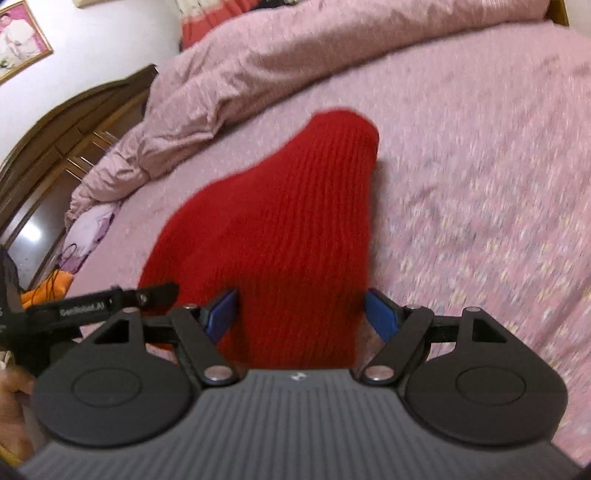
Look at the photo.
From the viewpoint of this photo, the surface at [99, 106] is 51.1 in away.
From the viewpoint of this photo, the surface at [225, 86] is 23.9 in away.
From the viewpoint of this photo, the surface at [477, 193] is 7.8 in away.
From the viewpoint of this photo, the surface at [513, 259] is 5.8 in away.
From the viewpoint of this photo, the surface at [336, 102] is 18.8 in away.
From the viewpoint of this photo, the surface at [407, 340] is 2.8 in away.
